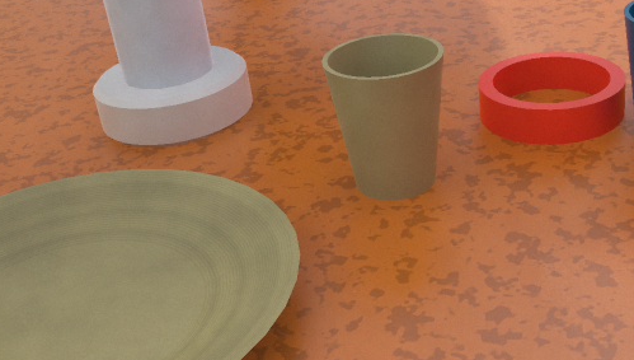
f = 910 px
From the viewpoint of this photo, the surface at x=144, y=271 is 49.0 cm away.
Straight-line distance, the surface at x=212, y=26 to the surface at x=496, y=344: 52.2 cm.
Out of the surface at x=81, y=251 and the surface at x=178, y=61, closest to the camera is the surface at x=81, y=251.
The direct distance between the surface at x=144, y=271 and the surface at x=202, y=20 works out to 21.7 cm.
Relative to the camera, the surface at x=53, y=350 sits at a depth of 44.1 cm.
